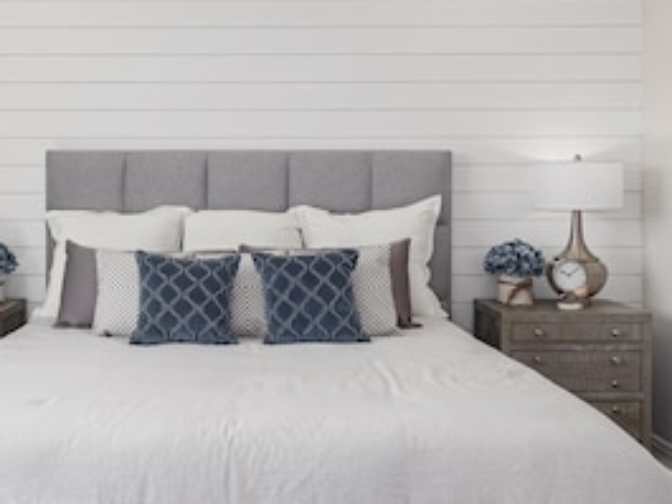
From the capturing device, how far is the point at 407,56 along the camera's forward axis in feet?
13.3

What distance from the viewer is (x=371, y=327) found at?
123 inches

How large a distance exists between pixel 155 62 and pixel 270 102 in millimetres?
610

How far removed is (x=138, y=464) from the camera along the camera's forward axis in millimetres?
1773

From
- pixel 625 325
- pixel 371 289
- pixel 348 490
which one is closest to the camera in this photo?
pixel 348 490

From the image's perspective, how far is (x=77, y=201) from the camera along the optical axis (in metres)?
3.78

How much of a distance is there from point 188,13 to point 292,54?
0.56 meters

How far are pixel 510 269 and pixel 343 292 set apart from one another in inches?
44.9

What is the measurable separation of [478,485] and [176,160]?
8.04 feet

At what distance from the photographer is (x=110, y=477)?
5.75 ft

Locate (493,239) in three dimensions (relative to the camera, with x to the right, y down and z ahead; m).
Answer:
(0.78, -0.07, 4.16)

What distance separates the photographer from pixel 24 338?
2941 mm

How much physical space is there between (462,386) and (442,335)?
848 millimetres

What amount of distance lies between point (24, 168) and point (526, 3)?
8.73 ft

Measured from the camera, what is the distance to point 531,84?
413 centimetres

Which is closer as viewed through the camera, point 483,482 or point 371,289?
point 483,482

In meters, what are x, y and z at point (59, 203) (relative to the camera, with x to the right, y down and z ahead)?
(-1.36, -0.24, 3.79)

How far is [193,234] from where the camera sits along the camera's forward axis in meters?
3.46

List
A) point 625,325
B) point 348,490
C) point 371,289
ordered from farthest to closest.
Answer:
point 625,325
point 371,289
point 348,490

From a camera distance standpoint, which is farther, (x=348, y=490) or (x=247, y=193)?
(x=247, y=193)

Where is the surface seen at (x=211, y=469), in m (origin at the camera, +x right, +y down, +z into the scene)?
(-0.28, 0.48, 1.79)

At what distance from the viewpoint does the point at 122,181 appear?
3814 mm

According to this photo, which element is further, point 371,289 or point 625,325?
point 625,325
